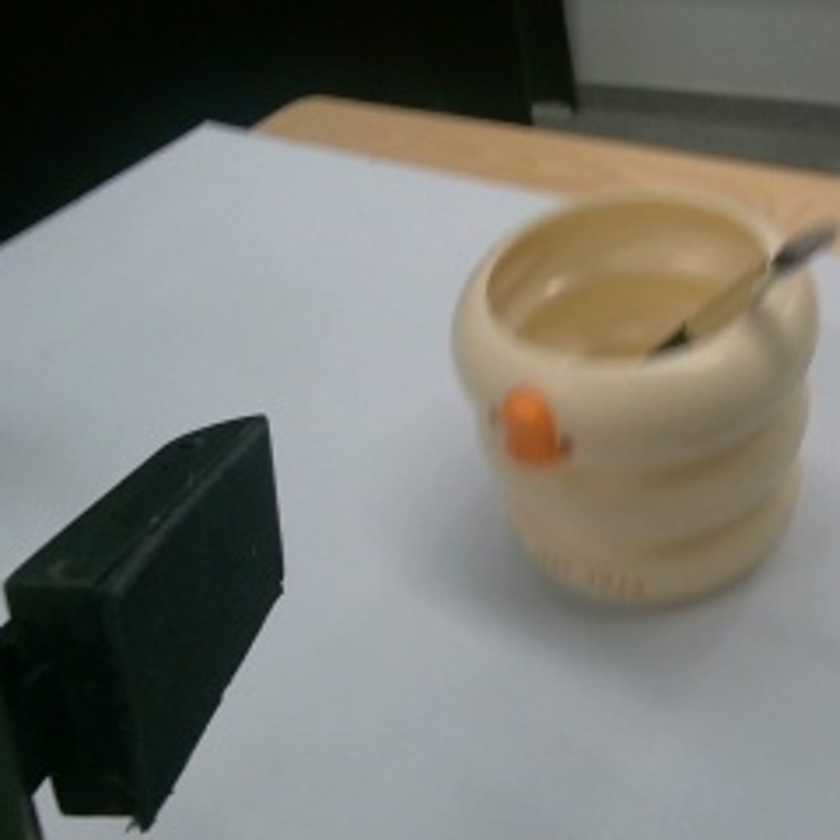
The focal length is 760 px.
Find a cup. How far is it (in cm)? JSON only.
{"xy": [642, 439], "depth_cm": 18.5}
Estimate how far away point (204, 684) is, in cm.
7.6
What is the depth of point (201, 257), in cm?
46.2
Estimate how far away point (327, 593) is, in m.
0.27
